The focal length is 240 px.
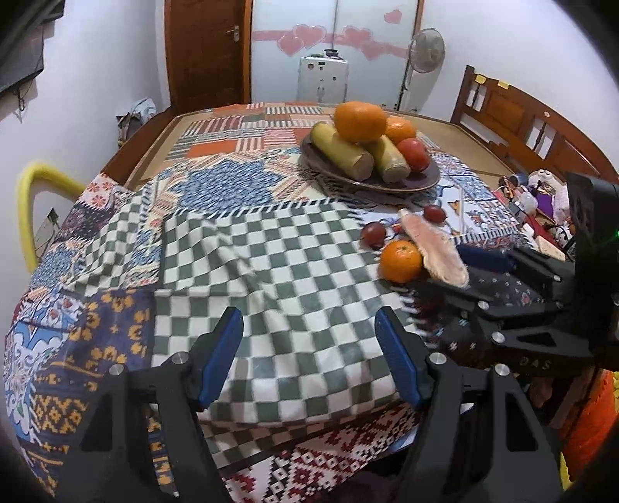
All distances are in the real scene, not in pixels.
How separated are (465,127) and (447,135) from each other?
43.3 centimetres

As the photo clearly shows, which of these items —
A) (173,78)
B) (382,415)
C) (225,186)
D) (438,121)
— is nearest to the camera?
(382,415)

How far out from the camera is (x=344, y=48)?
1.497 m

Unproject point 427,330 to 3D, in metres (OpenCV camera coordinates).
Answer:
(0.086, 0.059, 0.151)

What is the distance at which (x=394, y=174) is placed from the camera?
0.821 ft

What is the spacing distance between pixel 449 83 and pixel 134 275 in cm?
216.8

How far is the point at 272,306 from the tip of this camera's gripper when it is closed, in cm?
3.4

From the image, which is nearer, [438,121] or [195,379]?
[195,379]

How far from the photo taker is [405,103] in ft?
5.799

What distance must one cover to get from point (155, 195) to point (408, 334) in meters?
0.328

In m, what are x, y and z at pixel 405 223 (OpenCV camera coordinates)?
(0.086, -0.024, 0.202)

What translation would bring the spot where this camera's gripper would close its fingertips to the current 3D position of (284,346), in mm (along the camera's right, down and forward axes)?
(-16, 25, 6)

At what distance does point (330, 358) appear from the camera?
13.6 cm

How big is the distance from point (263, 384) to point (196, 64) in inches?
112.42

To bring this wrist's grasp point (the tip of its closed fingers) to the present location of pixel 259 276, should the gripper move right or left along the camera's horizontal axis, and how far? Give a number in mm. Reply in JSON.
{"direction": "left", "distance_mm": 39}

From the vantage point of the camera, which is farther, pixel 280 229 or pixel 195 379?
pixel 280 229

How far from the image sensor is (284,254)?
0.196 meters

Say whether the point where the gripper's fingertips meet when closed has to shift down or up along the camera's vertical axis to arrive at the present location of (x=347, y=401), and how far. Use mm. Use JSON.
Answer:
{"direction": "down", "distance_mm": 58}

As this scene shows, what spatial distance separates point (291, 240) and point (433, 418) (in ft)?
0.581

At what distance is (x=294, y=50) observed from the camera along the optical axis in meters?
1.478

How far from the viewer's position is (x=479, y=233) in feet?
0.774

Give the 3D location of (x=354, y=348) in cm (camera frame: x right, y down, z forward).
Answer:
(2.8, 6.3, 14.2)

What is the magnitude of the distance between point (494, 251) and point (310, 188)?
8.03 inches

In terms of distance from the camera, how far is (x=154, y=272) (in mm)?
175

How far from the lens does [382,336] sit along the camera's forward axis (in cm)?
10.2

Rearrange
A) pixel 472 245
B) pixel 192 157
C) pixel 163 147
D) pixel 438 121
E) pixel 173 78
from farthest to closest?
pixel 173 78
pixel 438 121
pixel 163 147
pixel 192 157
pixel 472 245

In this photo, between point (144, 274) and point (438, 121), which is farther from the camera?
point (438, 121)
